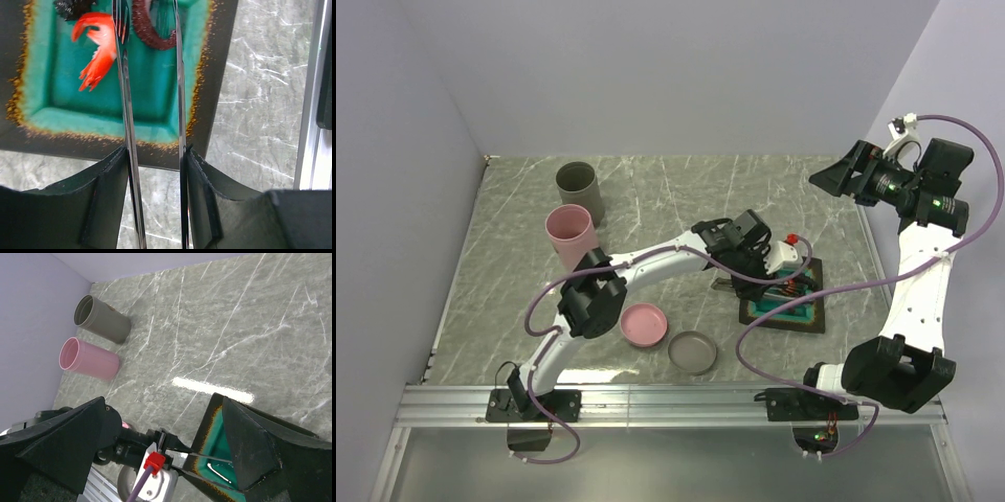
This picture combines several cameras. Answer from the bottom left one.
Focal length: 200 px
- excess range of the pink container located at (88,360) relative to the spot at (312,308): 8.2 in
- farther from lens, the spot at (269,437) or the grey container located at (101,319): the grey container located at (101,319)
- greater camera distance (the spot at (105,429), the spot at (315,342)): the spot at (315,342)
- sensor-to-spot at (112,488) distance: 23.6 in
